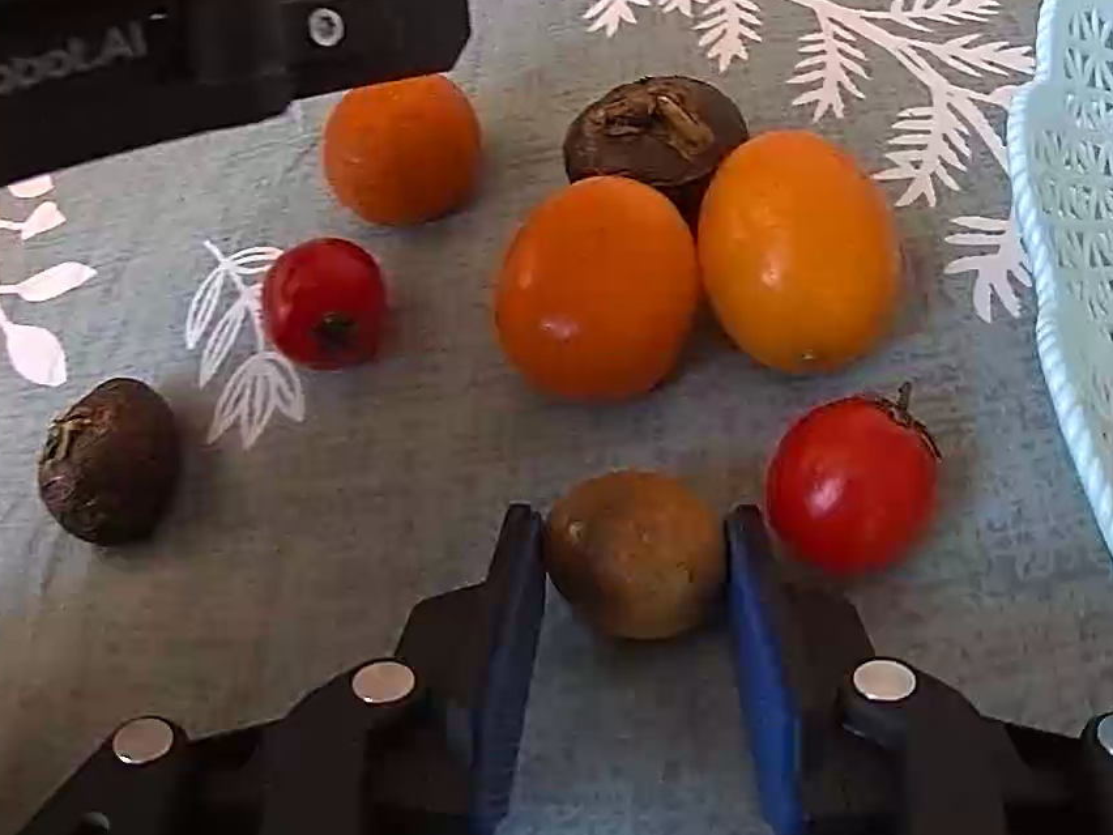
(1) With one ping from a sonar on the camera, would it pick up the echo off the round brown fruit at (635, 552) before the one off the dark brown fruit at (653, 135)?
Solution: yes
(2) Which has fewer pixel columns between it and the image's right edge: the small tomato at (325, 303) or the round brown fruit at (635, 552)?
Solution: the round brown fruit
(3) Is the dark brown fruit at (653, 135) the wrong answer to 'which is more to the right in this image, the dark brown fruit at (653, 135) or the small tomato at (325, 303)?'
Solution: no
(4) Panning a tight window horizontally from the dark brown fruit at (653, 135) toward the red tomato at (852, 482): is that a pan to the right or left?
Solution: right
